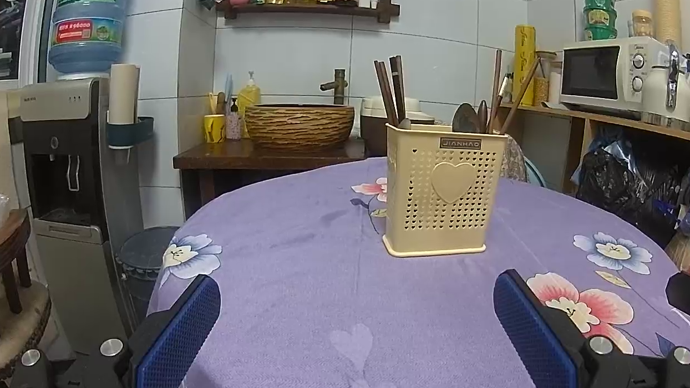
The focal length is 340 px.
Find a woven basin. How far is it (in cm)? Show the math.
Pixel: (301, 125)
Endpoints: (299, 105), (299, 148)
Apparent span = 148 − 105 = 43 px
Real span ≈ 13.5 cm
Depth = focal length × real span / apparent span = 340 × 13.5 / 43 = 106.7 cm
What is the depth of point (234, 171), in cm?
109.7
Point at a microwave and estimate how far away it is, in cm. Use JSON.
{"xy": [610, 72], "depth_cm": 86.1}
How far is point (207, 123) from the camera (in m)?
1.196
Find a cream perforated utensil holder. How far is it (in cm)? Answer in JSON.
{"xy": [442, 197], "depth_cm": 39.1}
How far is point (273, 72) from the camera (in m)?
1.361
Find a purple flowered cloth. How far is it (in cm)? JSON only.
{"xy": [301, 304], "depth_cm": 29.9}
